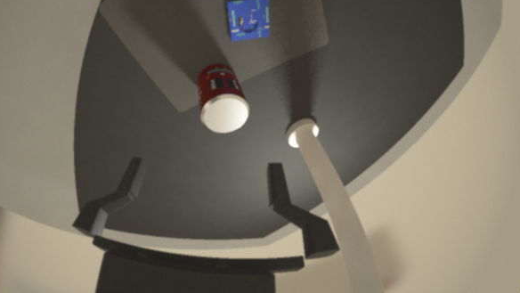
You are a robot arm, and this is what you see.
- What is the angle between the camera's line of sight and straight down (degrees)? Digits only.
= 52
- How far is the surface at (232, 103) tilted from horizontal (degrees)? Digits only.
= 1
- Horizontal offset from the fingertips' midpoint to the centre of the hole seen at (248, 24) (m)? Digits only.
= 0.094
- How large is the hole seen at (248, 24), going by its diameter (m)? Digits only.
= 0.031
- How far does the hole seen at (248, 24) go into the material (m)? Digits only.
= 0.004
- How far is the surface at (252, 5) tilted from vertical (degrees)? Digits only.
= 90
